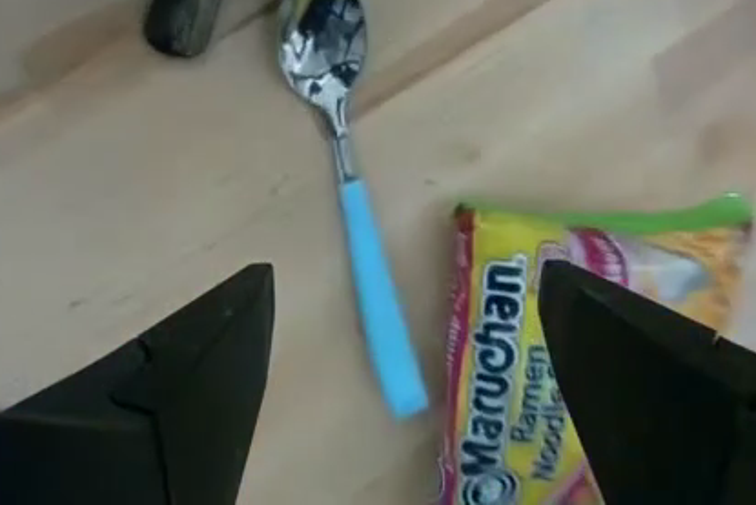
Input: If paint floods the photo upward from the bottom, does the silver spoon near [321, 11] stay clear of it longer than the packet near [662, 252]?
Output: yes
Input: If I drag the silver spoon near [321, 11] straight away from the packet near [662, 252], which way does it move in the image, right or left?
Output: left
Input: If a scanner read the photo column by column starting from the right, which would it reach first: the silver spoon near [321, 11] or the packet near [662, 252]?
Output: the packet
